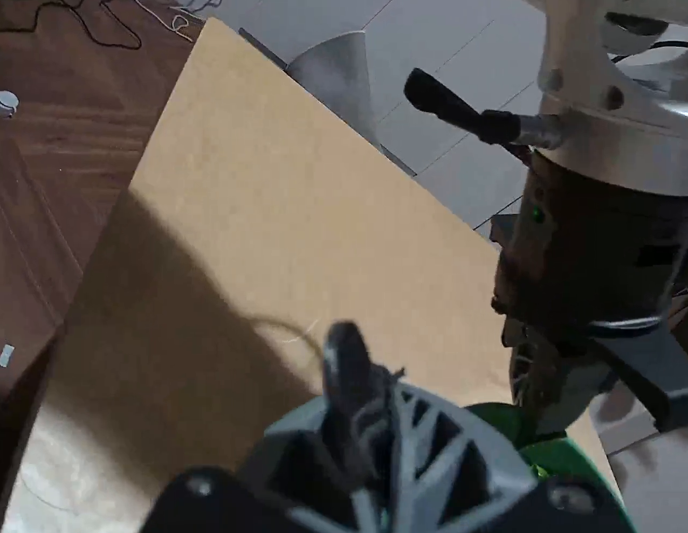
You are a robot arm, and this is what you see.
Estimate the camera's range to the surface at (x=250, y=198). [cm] 37.4 cm
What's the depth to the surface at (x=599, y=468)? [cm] 56.1 cm
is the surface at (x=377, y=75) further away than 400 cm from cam no
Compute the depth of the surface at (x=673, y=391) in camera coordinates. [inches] 7.0 in
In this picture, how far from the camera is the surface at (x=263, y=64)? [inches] 20.6 in
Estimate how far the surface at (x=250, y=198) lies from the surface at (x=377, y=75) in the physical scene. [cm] 225.3 cm
